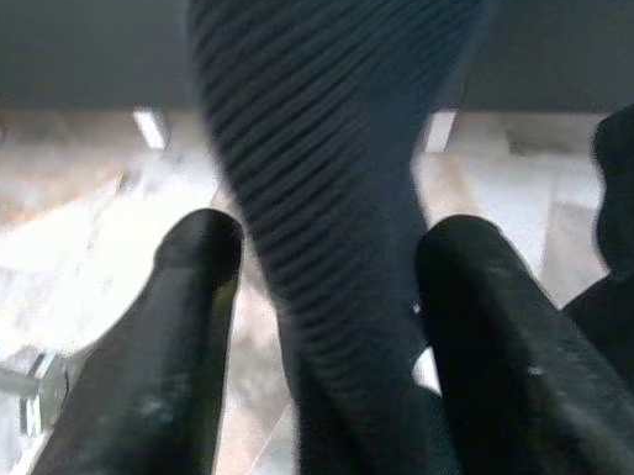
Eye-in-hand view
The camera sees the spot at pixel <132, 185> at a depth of 934 mm.
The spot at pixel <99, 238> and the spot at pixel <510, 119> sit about 805 mm from each other.
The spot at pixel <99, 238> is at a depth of 877 mm.
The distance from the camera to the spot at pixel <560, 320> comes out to 69 mm.
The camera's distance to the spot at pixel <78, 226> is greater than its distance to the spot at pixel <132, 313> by 824 mm.
